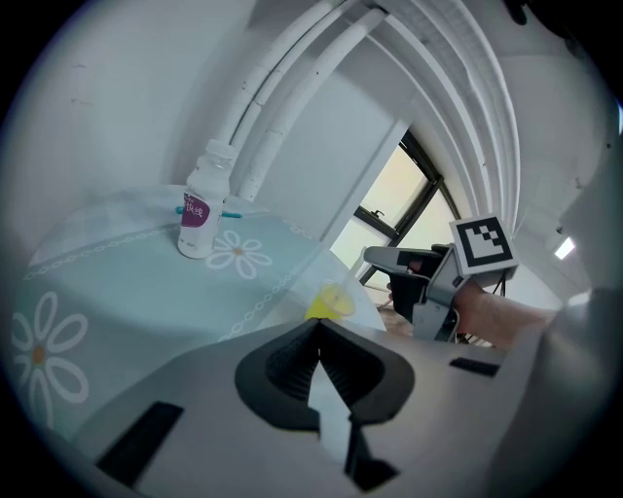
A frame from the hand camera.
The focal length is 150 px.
The real-world distance between the spot at x=245, y=251 and the spot at x=342, y=335 is approximately 29.9 cm.
The Euclidean distance from the spot at x=210, y=220 to the spot at x=355, y=254 measures 158.4 cm.
Along the camera's viewing axis, the spot at x=245, y=251 is 31.9 cm out.
Judging by eye, the spot at x=435, y=168 is 121.0 cm from the camera.
